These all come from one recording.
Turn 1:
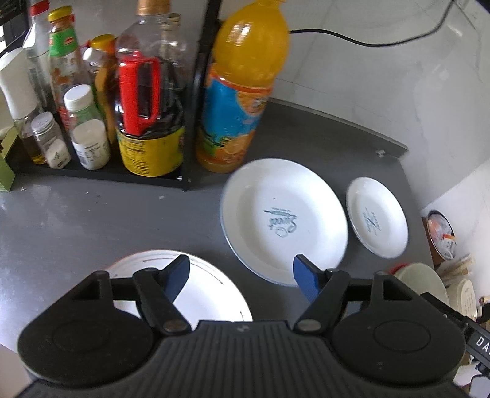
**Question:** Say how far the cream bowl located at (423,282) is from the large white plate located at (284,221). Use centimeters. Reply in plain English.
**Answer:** I get 27cm.

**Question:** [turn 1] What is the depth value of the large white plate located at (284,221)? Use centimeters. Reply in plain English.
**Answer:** 35cm, roughly.

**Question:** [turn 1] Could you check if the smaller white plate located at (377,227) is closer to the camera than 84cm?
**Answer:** Yes.

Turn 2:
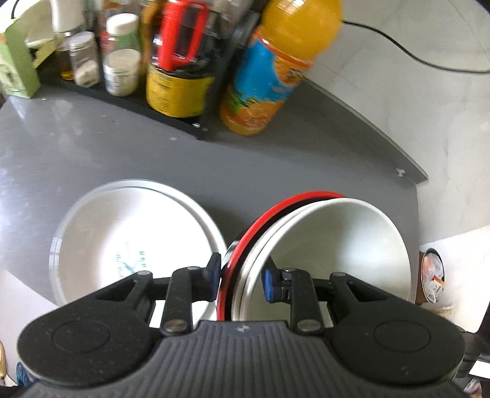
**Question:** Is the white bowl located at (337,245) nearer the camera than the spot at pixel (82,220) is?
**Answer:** Yes.

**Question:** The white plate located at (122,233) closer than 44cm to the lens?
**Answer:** Yes.

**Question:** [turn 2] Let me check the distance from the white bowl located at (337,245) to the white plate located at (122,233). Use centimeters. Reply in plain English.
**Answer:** About 24cm apart.

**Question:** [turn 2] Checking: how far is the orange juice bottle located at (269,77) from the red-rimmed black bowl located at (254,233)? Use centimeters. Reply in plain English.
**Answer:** It's about 20cm.

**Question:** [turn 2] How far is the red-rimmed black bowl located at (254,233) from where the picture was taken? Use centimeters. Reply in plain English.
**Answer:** About 13cm from the camera.

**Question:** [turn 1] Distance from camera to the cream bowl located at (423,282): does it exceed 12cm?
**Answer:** Yes.

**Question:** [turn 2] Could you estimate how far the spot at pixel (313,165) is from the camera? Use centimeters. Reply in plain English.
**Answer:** Looks like 39cm.

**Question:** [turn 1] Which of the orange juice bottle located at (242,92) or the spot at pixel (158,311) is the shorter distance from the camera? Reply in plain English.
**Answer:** Pretty sure it's the spot at pixel (158,311).

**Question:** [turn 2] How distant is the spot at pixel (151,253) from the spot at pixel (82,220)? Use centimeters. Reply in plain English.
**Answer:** 9cm or so.

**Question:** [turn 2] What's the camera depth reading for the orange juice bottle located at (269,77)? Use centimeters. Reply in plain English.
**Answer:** Roughly 24cm.

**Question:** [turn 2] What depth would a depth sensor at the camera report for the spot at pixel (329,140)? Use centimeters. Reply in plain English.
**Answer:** 43cm from the camera.

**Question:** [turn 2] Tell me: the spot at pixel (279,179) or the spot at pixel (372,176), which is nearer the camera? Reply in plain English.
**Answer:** The spot at pixel (279,179) is nearer the lens.

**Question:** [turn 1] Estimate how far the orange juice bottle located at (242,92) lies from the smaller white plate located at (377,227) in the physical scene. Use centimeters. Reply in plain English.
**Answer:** Somewhere around 36cm.

